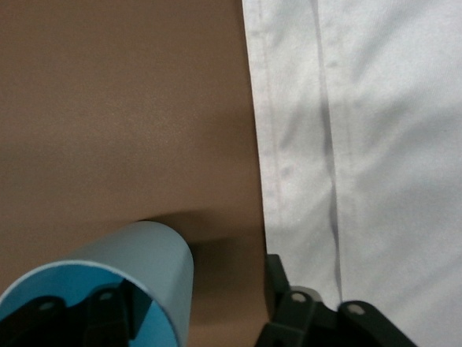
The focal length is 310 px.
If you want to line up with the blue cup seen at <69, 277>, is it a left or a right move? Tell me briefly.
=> My answer: left.
